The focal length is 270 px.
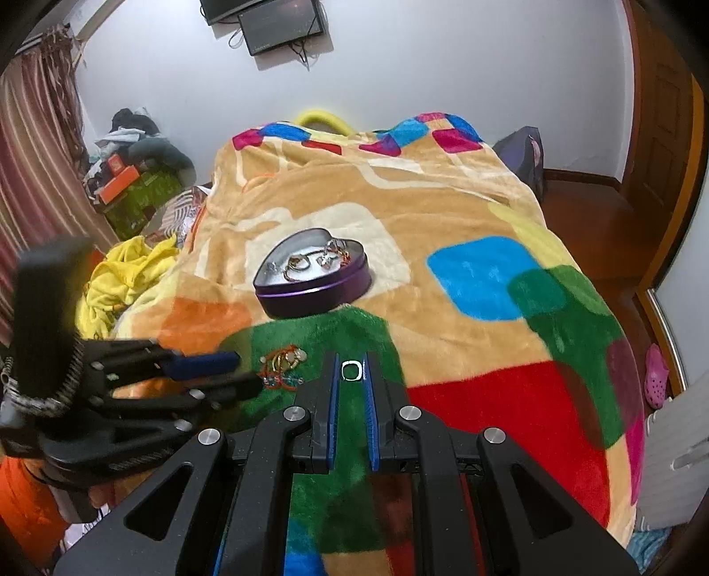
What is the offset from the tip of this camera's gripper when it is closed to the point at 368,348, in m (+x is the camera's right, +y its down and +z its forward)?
(0.015, 0.002, 0.058)

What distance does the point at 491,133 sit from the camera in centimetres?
118.8

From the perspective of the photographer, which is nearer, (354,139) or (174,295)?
(174,295)

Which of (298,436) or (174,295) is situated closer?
(298,436)

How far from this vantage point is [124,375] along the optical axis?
13.1 centimetres

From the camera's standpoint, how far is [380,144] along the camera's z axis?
692 mm

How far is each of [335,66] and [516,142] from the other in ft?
3.262

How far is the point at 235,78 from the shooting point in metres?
1.078

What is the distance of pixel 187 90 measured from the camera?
110.0 cm

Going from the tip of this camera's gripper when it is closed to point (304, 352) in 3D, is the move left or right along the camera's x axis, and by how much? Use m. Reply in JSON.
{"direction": "left", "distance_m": 0.032}

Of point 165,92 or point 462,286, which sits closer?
point 462,286

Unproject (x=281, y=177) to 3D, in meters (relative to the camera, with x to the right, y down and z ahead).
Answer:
(-0.101, -0.183, 0.400)

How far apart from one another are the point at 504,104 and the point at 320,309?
158.4 centimetres

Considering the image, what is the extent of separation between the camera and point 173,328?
221mm

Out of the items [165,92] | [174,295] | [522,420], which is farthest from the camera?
[165,92]

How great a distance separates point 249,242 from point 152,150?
159.4 cm

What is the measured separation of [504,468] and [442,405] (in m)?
0.099

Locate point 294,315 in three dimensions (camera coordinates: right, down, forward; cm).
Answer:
(-4.3, 1.9, 23.2)

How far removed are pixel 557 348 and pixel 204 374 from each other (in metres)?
0.252

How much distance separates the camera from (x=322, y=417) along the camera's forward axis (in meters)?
0.077

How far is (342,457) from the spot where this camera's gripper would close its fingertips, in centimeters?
6.2

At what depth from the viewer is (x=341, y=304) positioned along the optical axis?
228mm

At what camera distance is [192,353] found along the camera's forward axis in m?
0.202

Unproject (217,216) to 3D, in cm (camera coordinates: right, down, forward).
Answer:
(-29.7, -17.9, 57.2)

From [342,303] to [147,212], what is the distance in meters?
1.403

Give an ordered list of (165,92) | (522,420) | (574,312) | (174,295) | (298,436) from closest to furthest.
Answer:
(298,436) → (522,420) → (574,312) → (174,295) → (165,92)

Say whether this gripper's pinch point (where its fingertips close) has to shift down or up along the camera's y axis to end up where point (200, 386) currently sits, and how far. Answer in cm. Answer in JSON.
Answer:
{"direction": "down", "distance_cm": 2.1}
